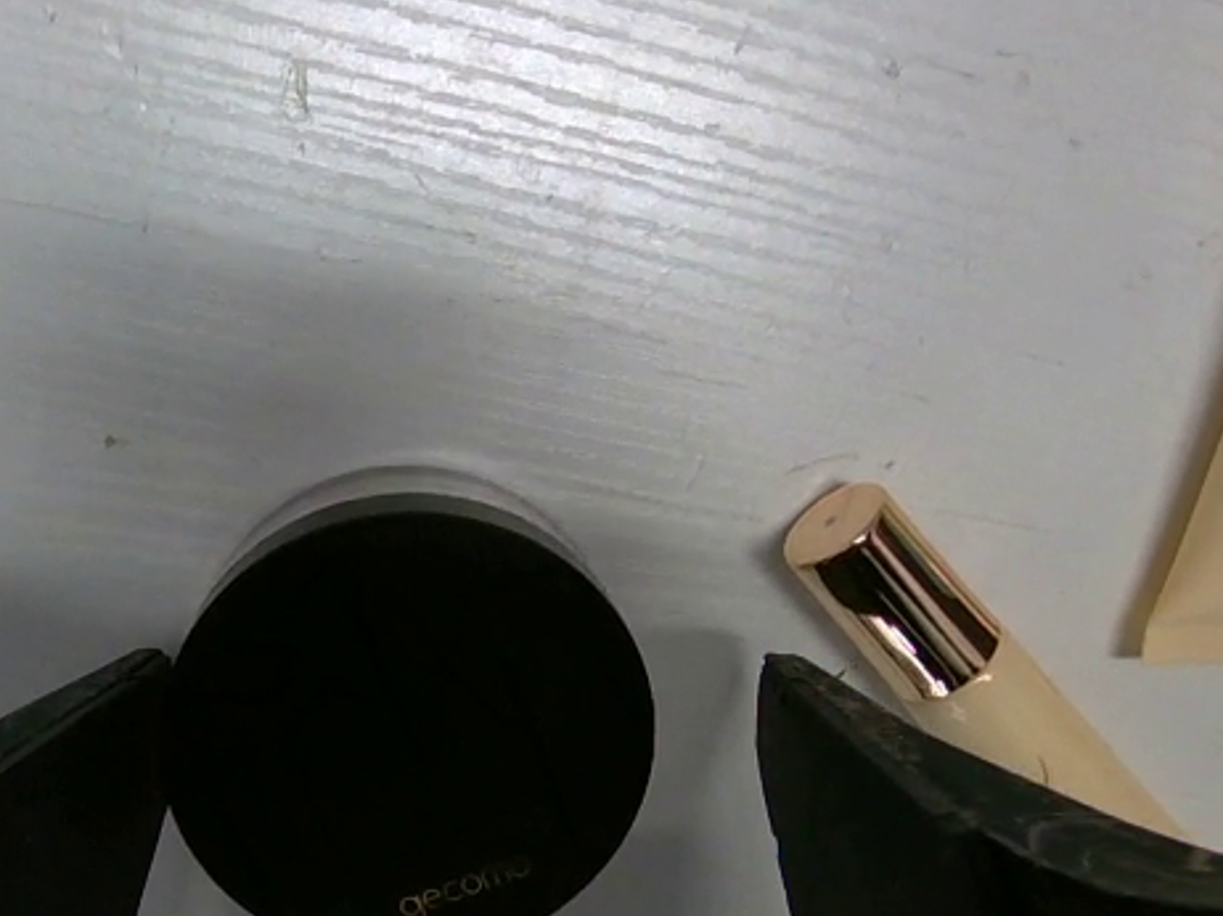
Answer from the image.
Should the camera swing left or right to carry the round black compact away from the centre of the view?
Right
The round black compact should sit in the middle of the final image. Adding canvas is not allowed, only trimming: which side, right or left?
Right
